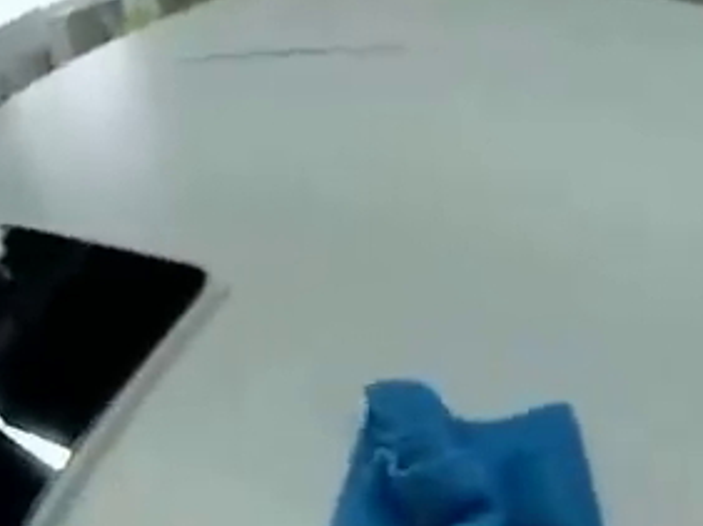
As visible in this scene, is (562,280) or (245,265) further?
(245,265)

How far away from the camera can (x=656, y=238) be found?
0.21m

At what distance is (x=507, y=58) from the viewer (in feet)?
1.44

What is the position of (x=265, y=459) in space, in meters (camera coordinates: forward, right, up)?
(0.152, -0.028, -0.060)

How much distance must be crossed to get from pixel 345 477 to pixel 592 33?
1.849ft

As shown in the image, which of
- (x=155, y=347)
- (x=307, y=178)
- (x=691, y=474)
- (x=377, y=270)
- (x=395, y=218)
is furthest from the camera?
(x=307, y=178)

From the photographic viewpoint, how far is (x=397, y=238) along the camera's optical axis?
233mm

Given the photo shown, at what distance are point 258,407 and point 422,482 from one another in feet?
0.25

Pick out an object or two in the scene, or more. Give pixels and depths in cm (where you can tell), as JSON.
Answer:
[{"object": "white tabletop", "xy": [684, 230], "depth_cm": 21.2}, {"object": "blue cleaning cloth", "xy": [472, 467], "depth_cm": 10.8}, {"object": "mirror", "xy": [23, 385]}]

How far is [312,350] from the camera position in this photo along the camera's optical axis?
0.19 meters

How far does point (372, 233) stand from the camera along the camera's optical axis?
0.784 ft

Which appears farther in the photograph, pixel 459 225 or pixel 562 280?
pixel 459 225

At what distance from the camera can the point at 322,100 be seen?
15.37 inches

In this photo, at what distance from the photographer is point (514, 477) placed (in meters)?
0.11

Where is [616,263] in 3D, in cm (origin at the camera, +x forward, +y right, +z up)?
(20.0, 11.0, 0.2)

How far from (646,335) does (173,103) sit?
43.6 centimetres

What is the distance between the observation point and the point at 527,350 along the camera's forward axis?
0.17 meters

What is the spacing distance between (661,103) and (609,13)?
383 mm
